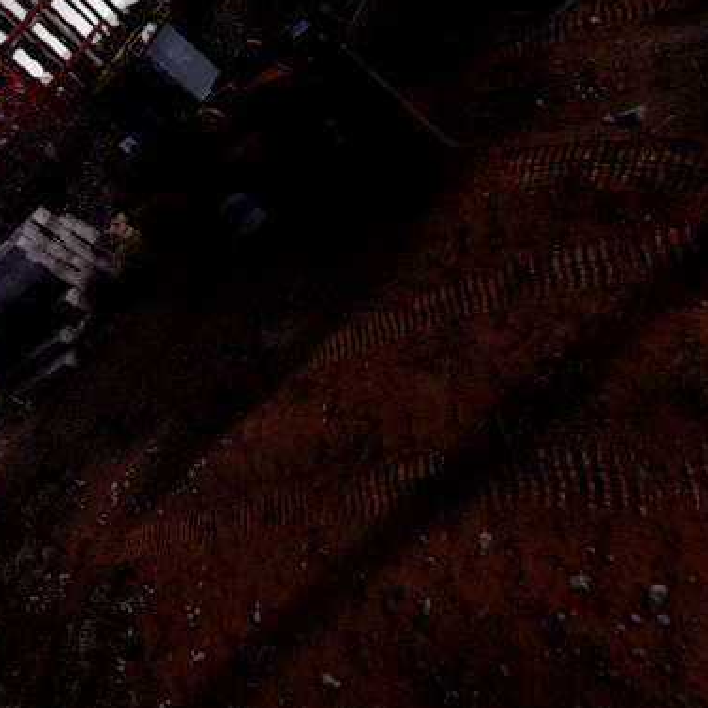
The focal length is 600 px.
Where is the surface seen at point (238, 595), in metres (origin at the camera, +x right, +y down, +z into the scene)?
(-1.52, 3.24, 7.79)

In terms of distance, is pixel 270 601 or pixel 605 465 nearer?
pixel 605 465

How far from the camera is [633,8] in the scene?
9.26 m

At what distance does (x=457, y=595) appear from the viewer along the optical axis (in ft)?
18.4

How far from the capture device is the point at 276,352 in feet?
35.3

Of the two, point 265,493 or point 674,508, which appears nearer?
point 674,508

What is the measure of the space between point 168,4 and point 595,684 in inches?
505

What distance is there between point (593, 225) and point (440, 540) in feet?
13.6

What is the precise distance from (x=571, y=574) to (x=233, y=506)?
215 inches

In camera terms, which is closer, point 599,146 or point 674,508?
point 674,508

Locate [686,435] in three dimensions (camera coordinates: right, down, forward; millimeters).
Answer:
(2878, 726, 5114)

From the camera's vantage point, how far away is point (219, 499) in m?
9.35

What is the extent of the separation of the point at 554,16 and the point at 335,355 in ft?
22.0

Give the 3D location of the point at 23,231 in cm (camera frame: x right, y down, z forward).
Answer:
(-1006, -361, 1908)

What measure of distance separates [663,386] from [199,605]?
6.58 metres

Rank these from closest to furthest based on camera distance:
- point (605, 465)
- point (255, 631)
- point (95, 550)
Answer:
1. point (605, 465)
2. point (255, 631)
3. point (95, 550)

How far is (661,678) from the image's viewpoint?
4.18m

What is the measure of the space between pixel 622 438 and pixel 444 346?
2778 mm

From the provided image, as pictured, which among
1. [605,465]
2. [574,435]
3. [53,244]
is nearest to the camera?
[605,465]

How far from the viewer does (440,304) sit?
8.33 metres

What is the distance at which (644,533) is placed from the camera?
486cm

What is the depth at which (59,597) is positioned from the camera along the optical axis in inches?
438

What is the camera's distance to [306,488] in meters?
8.10
